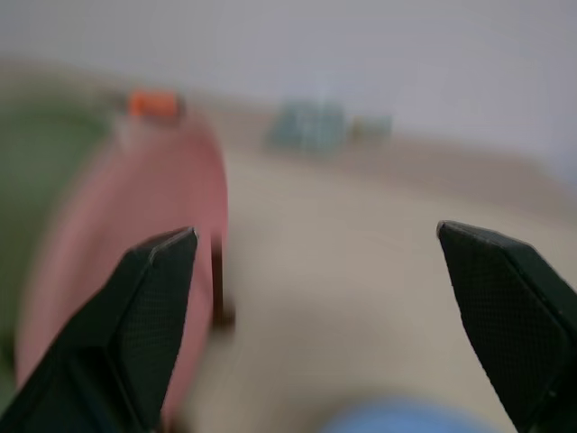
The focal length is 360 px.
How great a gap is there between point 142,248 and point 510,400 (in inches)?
3.28

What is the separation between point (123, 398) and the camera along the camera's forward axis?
6.3cm

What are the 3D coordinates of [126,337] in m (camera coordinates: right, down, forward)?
(-0.027, 0.021, 0.061)

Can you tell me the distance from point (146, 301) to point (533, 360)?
0.07m

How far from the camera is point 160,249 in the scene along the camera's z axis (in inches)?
3.00

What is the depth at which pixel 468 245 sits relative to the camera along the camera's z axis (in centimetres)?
8.5

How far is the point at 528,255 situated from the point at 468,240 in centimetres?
1.4

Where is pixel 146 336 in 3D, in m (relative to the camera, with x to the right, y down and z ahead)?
(-0.027, 0.023, 0.068)

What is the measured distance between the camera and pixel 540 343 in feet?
0.20

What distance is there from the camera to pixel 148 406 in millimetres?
67

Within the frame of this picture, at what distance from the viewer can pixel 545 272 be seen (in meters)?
0.07

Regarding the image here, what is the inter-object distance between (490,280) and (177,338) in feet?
0.24

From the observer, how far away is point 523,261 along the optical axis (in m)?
0.07

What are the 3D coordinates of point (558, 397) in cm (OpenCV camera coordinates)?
(4.7, 3.1, 6.1)

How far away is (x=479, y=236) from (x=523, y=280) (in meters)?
0.02

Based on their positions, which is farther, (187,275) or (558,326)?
(187,275)

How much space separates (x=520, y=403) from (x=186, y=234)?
84 mm

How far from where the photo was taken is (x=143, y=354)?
6.8 cm

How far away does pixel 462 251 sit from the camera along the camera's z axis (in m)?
0.09
